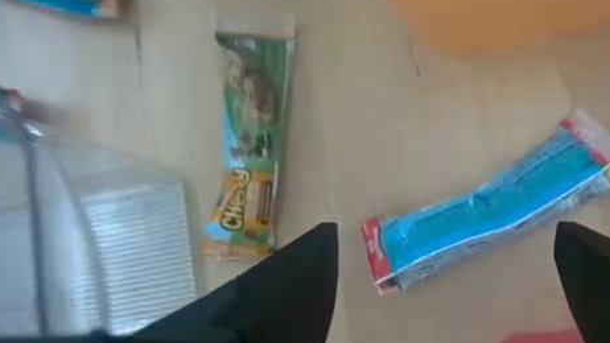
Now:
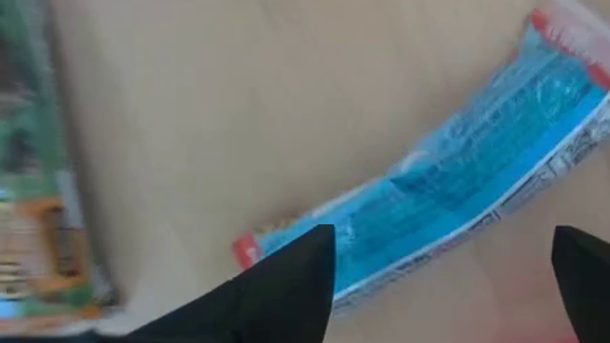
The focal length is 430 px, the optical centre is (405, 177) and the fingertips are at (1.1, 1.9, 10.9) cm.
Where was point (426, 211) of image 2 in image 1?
[490, 213]
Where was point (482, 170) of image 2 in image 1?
[525, 195]
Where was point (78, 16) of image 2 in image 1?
[303, 81]
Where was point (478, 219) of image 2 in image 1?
[520, 223]
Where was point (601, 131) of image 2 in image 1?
[597, 188]
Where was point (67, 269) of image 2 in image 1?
[263, 219]
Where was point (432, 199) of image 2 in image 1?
[494, 207]
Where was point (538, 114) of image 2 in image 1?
[560, 170]
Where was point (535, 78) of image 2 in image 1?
[561, 152]
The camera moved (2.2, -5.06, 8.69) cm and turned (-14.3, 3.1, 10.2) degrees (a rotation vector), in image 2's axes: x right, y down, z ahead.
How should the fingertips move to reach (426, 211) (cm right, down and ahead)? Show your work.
Same point in image 1: (490, 213)
Lens distortion: small
Without the rotation = (490, 213) rotated by (14.3, -3.1, -10.2) degrees = (463, 92)
Parallax in y = 92 - 211 = -119 px
Pixels from centre = 92 - 177 = -85 px
Depth = (focal length * move down - pixels from centre * move ahead) / parallax = (430 * (-5.06) - (-85) * 8.69) / (-119) = (-2175.8 - (-738.65)) / (-119) = -1437.15 / (-119) = 12.1 cm
Right of the camera = (x - centre x) * depth / focal length = (426 - 405) * 12.1 / 430 = 0.6 cm
Down from the camera = (y - centre y) * depth / focal length = (211 - 177) * 12.1 / 430 = 1.0 cm
Offset = (right, down, depth) - fingertips = (0.6, 1.0, 12.1) - (1.1, 1.9, 10.9) = (-0.5, -0.9, 1.2) cm
Would the fingertips close on that exact spot? maybe
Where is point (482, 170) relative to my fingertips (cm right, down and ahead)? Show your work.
Same point in image 1: (525, 195)
Lens distortion: small
Without the rotation = (525, 195) rotated by (14.3, -3.1, -10.2) degrees = (495, 67)
Parallax in y = 67 - 170 = -103 px
Pixels from centre = 67 - 177 = -110 px
Depth = (focal length * move down - pixels from centre * move ahead) / parallax = (430 * (-5.06) - (-110) * 8.69) / (-103) = (-2175.8 - (-955.9)) / (-103) = -1219.9 / (-103) = 11.8 cm
Right of the camera = (x - centre x) * depth / focal length = (482 - 405) * 11.8 / 430 = 2.1 cm
Down from the camera = (y - centre y) * depth / focal length = (170 - 177) * 11.8 / 430 = -0.2 cm
Offset = (right, down, depth) - fingertips = (2.1, -0.2, 11.8) - (1.1, 1.9, 10.9) = (1.0, -2.1, 0.9) cm
Would the fingertips close on that exact spot? no
